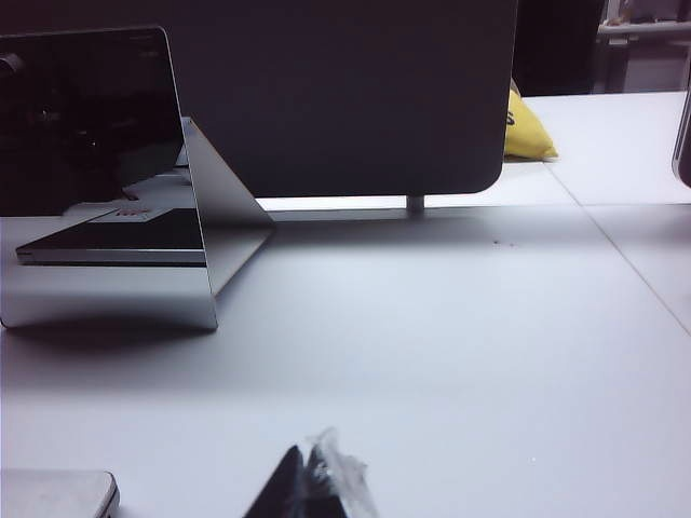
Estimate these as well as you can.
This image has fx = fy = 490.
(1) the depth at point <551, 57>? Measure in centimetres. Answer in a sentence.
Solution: From the lens, point <551, 57> is about 259.5 cm away.
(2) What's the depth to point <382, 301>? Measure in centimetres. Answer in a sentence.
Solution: In this image, the depth of point <382, 301> is roughly 44.4 cm.
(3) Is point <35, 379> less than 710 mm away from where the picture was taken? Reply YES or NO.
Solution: YES
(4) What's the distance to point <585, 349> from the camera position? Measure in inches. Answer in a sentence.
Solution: Measured from the camera, point <585, 349> is 14.4 in away.
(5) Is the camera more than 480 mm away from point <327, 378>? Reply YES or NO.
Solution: NO
